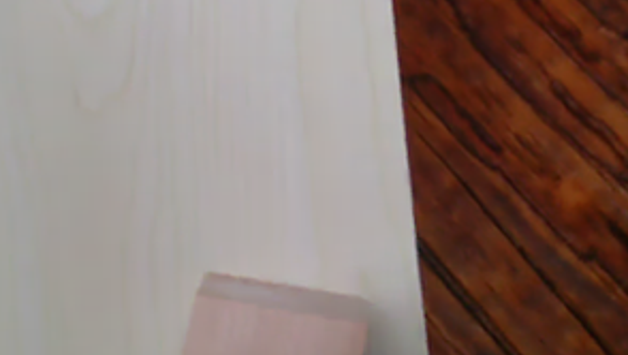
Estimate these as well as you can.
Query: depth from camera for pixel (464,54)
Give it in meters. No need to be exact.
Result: 0.57 m
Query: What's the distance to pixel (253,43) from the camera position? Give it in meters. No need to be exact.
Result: 0.31 m
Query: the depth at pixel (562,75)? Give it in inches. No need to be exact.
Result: 23 in
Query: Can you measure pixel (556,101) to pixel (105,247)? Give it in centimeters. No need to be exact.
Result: 35 cm
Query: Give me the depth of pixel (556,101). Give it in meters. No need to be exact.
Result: 0.58 m
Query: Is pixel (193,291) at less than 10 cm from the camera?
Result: no
